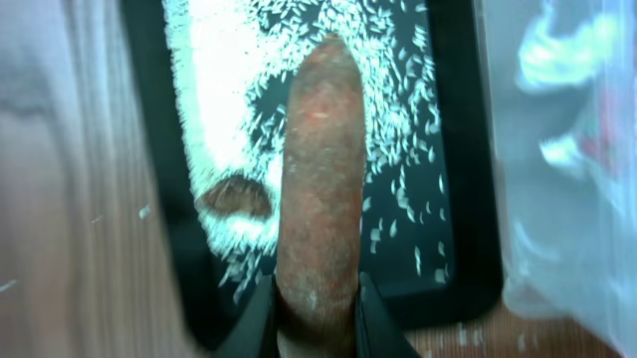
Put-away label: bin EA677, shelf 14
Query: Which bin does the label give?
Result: The label gives bin EA677.
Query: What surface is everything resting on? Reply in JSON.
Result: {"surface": "brown wood-look tabletop"}
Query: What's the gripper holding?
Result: A long, reddish-brown tapered object
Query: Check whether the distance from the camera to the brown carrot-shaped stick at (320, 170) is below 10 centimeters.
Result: Yes.
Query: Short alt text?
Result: Gripper with brown object above scattered white grains
